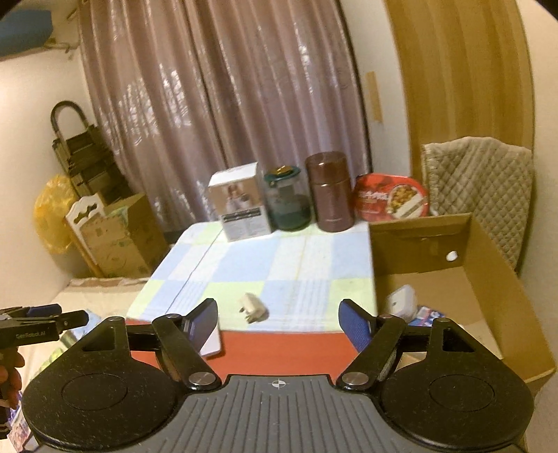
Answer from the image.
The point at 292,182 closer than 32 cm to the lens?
no
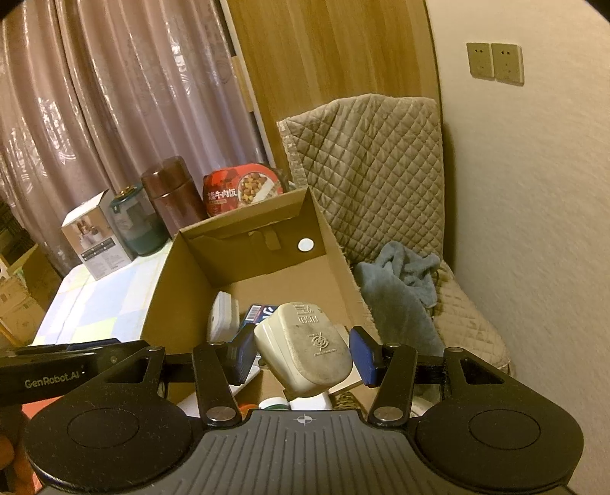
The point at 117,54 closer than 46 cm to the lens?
no
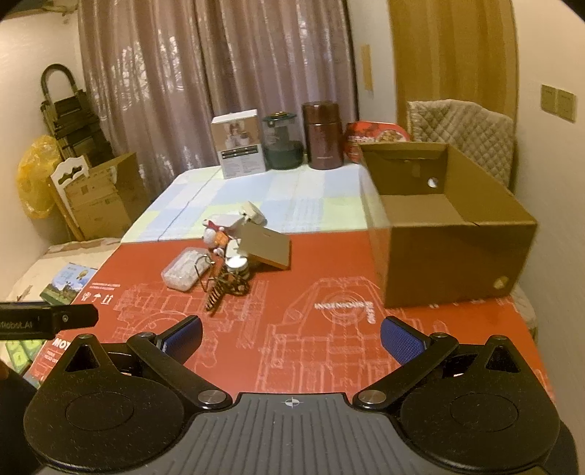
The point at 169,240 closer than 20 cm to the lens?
no
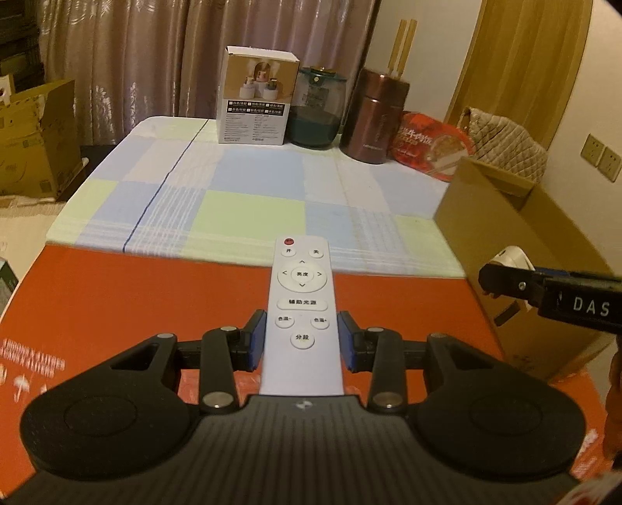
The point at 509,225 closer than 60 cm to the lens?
yes
